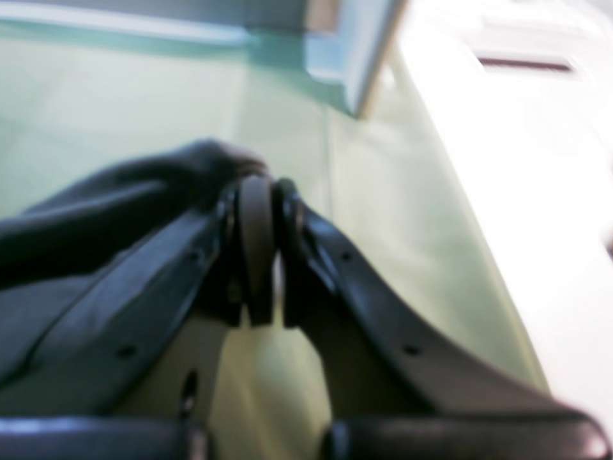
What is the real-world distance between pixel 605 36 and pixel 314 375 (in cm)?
111.9

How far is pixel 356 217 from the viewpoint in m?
0.399

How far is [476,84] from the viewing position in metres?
0.649

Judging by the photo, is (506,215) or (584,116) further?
(584,116)

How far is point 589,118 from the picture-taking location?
0.636 meters

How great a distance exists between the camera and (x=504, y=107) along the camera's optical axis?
0.614m

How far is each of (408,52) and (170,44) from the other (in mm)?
438

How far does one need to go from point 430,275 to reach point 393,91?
352mm

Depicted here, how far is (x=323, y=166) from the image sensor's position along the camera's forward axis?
1.466 ft

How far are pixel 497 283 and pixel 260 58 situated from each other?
490 millimetres

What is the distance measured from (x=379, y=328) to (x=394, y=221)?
35.5 centimetres

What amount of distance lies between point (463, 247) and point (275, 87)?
0.357m

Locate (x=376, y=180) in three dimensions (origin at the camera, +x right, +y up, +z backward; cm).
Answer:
(8.5, 6.1, -44.6)

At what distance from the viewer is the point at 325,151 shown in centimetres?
46.5

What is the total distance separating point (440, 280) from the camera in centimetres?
36.4

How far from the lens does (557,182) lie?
1.652 ft

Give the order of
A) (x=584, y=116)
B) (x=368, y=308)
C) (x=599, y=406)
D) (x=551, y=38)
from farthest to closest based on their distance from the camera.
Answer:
1. (x=551, y=38)
2. (x=584, y=116)
3. (x=599, y=406)
4. (x=368, y=308)

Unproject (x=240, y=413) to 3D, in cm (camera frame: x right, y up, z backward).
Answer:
(-4.9, -13.6, -25.5)

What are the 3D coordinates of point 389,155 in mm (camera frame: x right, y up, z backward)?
(109, 100, -482)

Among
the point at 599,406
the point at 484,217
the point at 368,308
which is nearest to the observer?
the point at 368,308

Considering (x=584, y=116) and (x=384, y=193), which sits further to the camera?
(x=584, y=116)

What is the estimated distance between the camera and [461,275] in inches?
14.60

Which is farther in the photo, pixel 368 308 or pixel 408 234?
pixel 408 234
